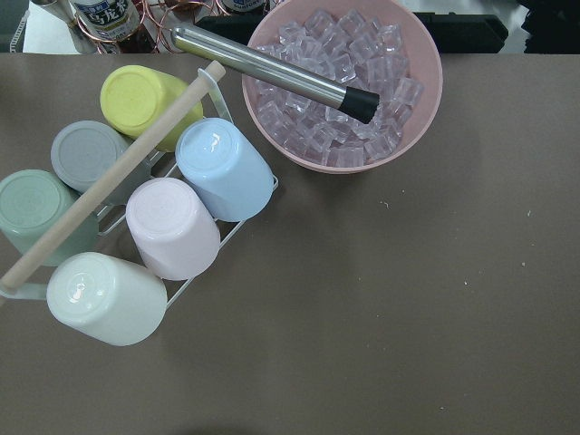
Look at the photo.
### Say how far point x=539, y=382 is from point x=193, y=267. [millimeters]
I'd say 390 millimeters.

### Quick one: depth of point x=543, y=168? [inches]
Close to 19.6 inches.

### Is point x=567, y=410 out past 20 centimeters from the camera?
Yes

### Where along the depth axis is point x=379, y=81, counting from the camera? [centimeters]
45.7 centimeters, roughly.

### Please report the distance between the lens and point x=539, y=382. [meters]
0.456 meters or so.

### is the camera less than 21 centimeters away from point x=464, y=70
No

